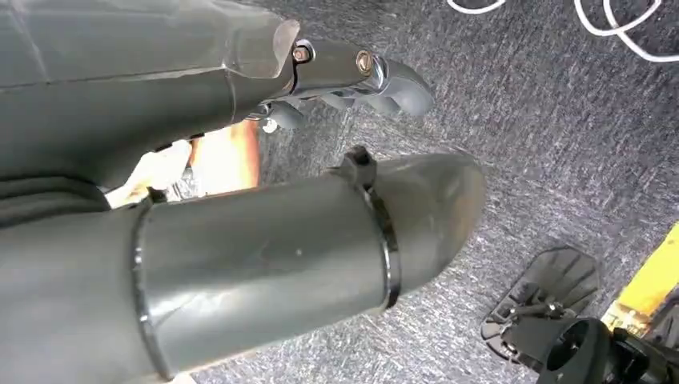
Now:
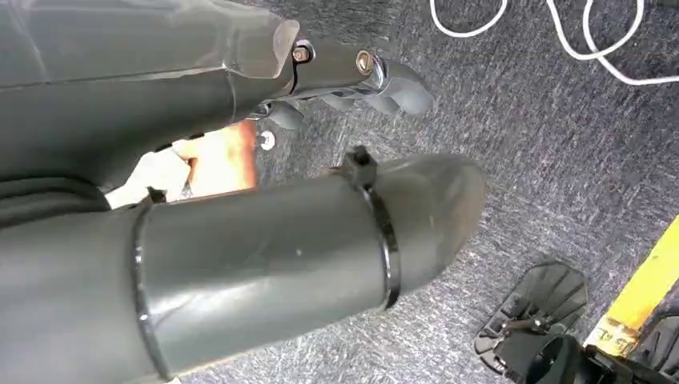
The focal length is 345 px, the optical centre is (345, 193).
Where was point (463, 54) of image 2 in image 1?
[474, 31]
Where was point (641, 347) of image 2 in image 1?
[653, 333]
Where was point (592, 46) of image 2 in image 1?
[612, 21]
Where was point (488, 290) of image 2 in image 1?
[496, 276]
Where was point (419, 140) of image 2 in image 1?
[427, 122]
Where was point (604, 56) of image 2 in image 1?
[625, 32]
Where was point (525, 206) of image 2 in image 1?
[536, 189]
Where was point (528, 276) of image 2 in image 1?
[538, 261]
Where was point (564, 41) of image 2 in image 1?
[583, 16]
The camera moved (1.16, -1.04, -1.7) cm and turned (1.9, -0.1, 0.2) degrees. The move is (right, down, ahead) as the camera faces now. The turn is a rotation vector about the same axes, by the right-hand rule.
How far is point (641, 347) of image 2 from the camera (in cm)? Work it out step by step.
Match in image 1: (653, 333)
Lens distortion: small
With the camera's turn undone = (653, 333) rotated by (-1.9, 0.1, -0.2) degrees = (659, 346)
Disparity in x = 659 - 641 = 18 px
Pixels from centre = 659 - 345 = 314 px
Depth = (focal length * move right - pixels from centre * move ahead) / disparity = (345 * 1.16 - 314 * (-1.7)) / 18 = (400.2 - (-533.8)) / 18 = 934 / 18 = 51.9 cm
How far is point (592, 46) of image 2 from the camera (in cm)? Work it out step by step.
Match in image 1: (612, 21)
Lens distortion: small
With the camera's turn undone = (612, 21) rotated by (-1.9, 0.1, -0.2) degrees = (608, 34)
Disparity in x = 608 - 592 = 16 px
Pixels from centre = 608 - 345 = 263 px
Depth = (focal length * move right - pixels from centre * move ahead) / disparity = (345 * 1.16 - 263 * (-1.7)) / 16 = (400.2 - (-447.1)) / 16 = 847.3 / 16 = 53.0 cm
